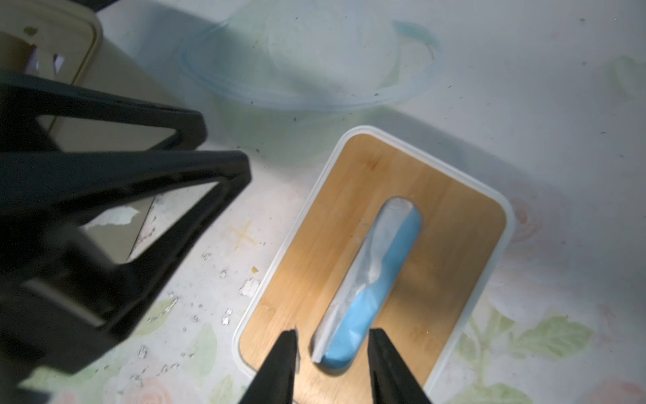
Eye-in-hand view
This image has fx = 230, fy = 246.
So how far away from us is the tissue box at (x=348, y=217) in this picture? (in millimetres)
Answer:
154 mm
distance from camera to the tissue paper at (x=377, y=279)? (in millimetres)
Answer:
146 mm
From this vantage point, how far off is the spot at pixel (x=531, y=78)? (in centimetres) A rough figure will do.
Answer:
21 cm
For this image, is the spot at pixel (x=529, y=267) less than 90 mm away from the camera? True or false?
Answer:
False
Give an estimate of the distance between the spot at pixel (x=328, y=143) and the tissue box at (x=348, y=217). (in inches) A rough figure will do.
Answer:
4 in
